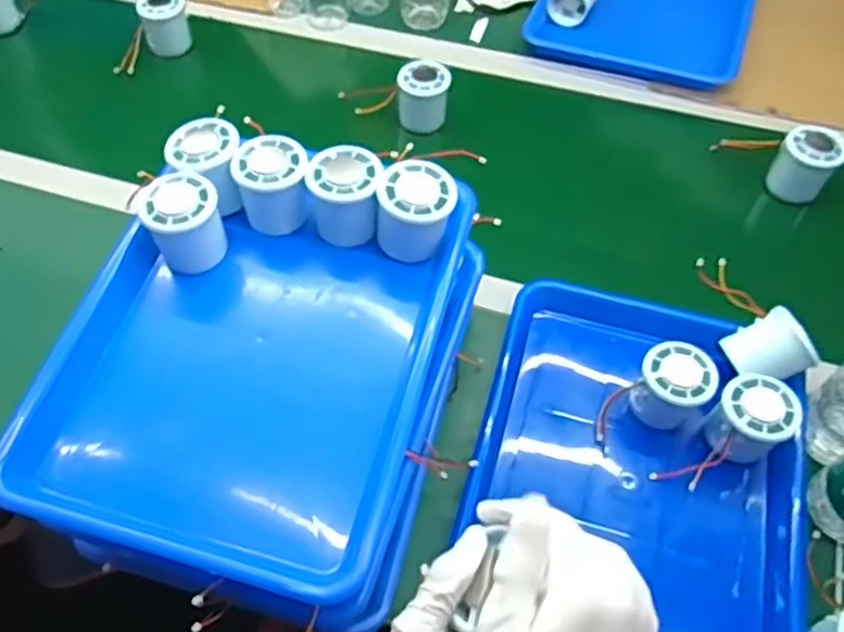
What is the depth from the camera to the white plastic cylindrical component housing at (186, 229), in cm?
54.7
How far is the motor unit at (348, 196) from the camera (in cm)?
55.3
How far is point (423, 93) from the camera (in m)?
0.789
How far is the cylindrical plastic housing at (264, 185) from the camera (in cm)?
56.4
